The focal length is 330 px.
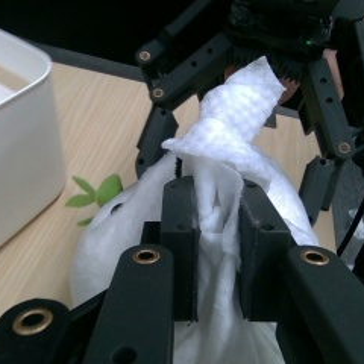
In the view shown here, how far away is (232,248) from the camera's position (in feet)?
0.277

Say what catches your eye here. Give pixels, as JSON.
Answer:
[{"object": "plush", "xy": [110, 228]}, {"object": "white wipe", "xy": [231, 114]}]

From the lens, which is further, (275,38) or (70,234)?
(70,234)

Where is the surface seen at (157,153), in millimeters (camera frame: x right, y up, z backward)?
(-13, 14, -167)

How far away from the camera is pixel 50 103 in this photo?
0.275m

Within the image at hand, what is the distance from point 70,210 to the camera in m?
0.348

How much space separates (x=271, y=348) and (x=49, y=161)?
27.4 cm

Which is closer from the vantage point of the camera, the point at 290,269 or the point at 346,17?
the point at 290,269

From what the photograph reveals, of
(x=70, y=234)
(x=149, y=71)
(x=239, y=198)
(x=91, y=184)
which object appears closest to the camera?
(x=239, y=198)

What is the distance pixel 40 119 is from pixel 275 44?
195 mm

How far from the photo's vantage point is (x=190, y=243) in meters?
0.074

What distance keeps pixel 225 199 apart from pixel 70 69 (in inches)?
20.25

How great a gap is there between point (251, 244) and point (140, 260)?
26 millimetres

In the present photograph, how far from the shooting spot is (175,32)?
0.541 ft

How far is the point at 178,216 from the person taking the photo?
0.261 ft

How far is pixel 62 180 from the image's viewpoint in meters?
0.347

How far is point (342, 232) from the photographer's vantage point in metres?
1.223

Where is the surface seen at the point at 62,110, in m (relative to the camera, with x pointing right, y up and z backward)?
(-0.166, 0.100, -0.458)
